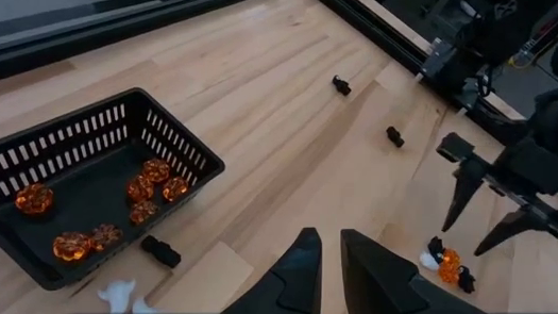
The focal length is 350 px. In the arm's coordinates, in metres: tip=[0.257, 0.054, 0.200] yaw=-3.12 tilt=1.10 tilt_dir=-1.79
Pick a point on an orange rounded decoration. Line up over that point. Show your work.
Orange rounded decoration: pixel (32, 200)
Spot straight below the gripper: below the picture
Error right in the picture ≈ -0.154 m
Error up in the picture ≈ 0.105 m
Picture right, in the arm's axes = (cos(yaw), sin(yaw)) = (cos(-3.12), sin(-3.12)) = (-1.000, -0.022)
Picture up, in the arm's axes = (-sin(yaw), cos(yaw)) = (0.022, -1.000)
Move = error right * picture right + error up * picture up = -0.154 * (-1.000, -0.022) + 0.105 * (0.022, -1.000) = (0.156, -0.102) m
Target = tip + move = (0.257, 0.054) + (0.156, -0.102) = (0.413, -0.048) m
Length of the move = sqrt(0.156^2 + (-0.102)^2) = 0.186 m
Lined up to begin with (within 0.02 m)? 0.186 >= 0.02, so no
